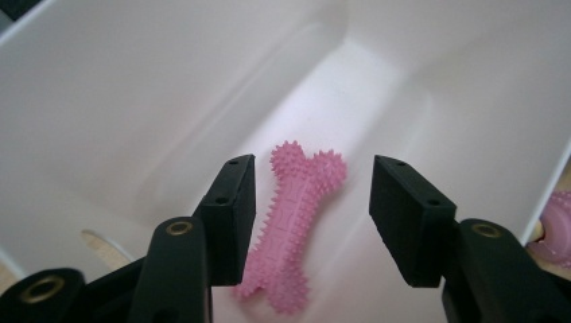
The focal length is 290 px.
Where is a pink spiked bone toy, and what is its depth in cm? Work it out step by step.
Position in the image: (310, 178)
Endpoints: (270, 303), (310, 159)
Apparent span = √((310 − 270)² + (303 − 159)²) = 149 px
Real span ≈ 10.3 cm
Depth = focal length × real span / apparent span = 290 × 10.3 / 149 = 20.0 cm
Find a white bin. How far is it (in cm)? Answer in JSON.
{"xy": [155, 88], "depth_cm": 18.3}
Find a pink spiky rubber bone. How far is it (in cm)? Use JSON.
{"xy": [552, 246], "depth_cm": 20.3}
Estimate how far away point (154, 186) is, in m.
0.223
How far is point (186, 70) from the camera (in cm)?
19.6
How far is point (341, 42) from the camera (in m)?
0.274
